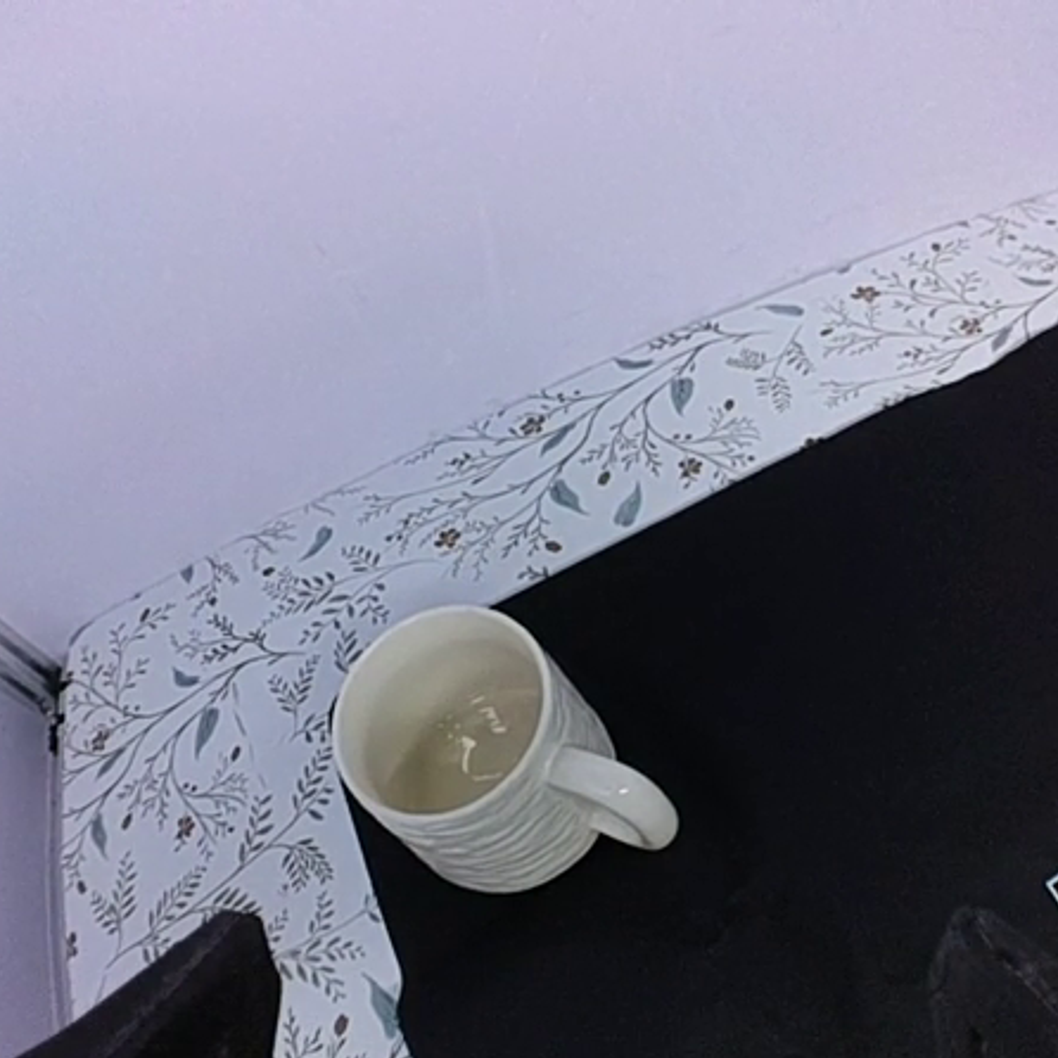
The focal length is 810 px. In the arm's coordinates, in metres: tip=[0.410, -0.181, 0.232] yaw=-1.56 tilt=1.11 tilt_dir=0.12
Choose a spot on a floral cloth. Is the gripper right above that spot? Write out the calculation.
Floral cloth: pixel (565, 454)
Going straight down, the gripper lands at: (736, 1046)
Error right in the picture ≈ -0.074 m
Error up in the picture ≈ 0.322 m
Picture right, in the arm's axes = (cos(yaw), sin(yaw)) = (cos(-1.56), sin(-1.56)) = (0.011, -1.000)
Picture up, in the arm's axes = (-sin(yaw), cos(yaw)) = (1.000, 0.011)
Move = error right × picture right + error up × picture up = -0.074 × (0.011, -1.000) + 0.322 × (1.000, 0.011) = (0.321, 0.078) m
Goal = tip + move = (0.410, -0.181) + (0.321, 0.078) = (0.731, -0.103) m
Length of the move = √(0.321² + 0.078²) = 0.330 m
Lined up (within 0.02 m)? 0.330 ≥ 0.02, so no
